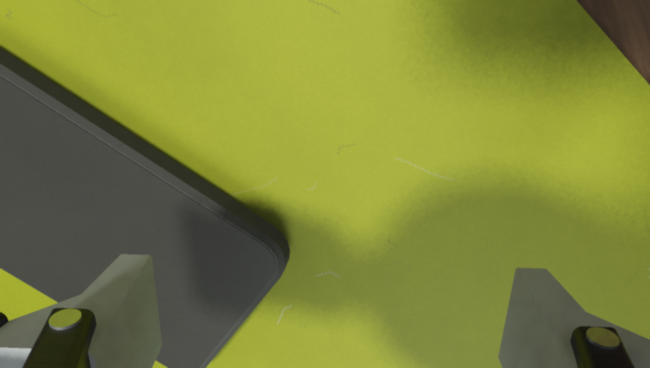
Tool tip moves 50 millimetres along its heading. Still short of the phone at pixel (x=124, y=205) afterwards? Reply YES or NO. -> NO
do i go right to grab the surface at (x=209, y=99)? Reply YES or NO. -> NO
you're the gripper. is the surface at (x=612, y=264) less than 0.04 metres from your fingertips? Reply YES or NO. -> NO
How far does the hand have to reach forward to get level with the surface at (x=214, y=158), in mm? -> 40 millimetres in the pointing direction.
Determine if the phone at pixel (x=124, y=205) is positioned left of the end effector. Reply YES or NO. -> YES
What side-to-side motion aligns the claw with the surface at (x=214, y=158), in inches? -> Roughly 1.2 inches left.
